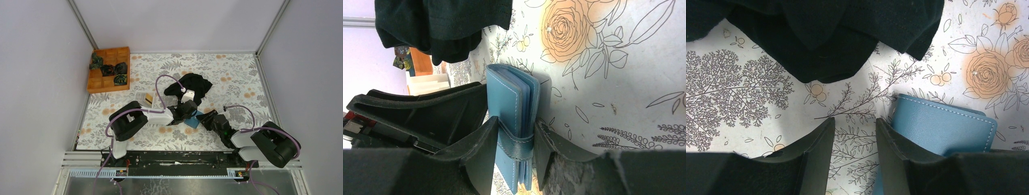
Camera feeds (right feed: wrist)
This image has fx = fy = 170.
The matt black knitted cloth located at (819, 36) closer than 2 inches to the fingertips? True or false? false
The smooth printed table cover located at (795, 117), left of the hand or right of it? left
